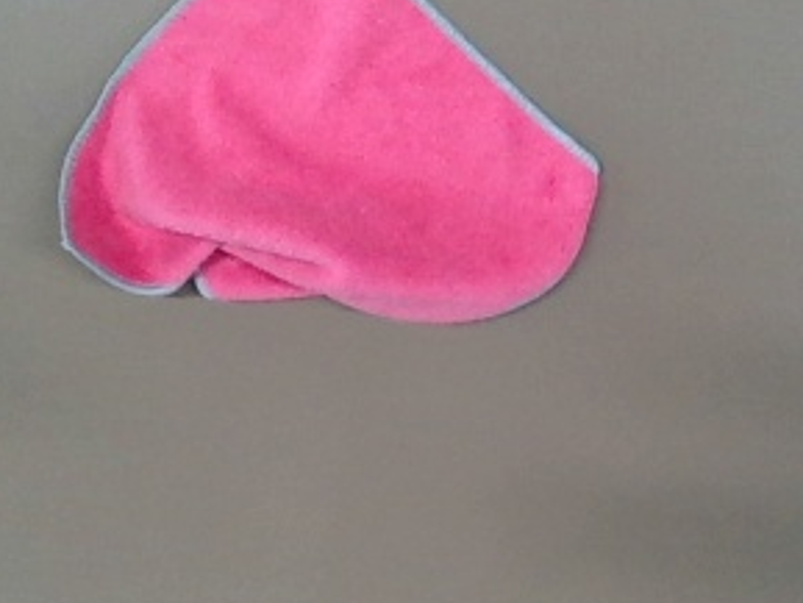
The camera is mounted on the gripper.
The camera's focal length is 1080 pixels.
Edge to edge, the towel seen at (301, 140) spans 21 cm.
